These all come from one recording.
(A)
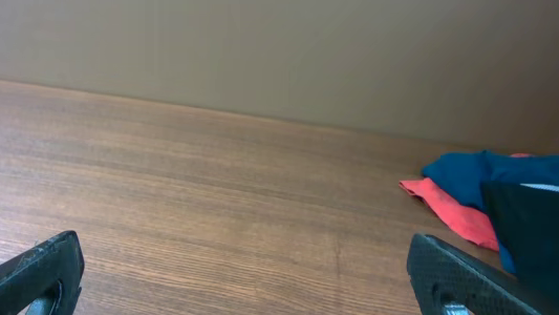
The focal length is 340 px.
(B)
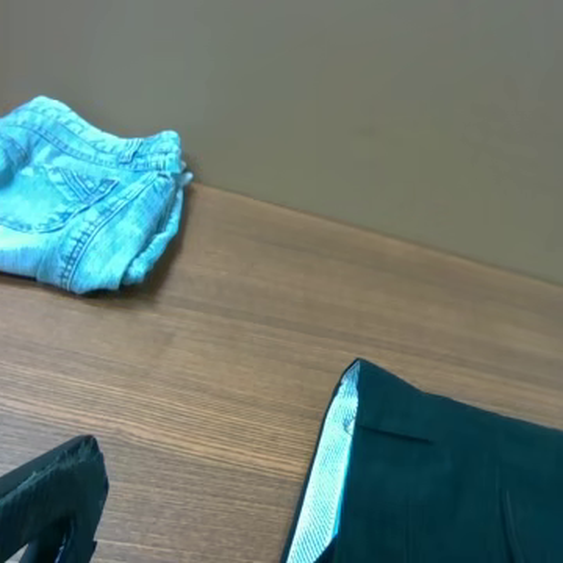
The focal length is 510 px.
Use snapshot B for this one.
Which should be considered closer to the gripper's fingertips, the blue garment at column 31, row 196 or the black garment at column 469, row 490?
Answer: black garment
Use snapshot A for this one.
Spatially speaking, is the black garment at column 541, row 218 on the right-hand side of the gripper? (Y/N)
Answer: Y
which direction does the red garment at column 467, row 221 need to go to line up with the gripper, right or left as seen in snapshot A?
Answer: left
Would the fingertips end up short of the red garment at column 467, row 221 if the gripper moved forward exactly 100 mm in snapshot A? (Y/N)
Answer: Y
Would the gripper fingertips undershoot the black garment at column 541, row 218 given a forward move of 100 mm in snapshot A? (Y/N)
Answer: Y
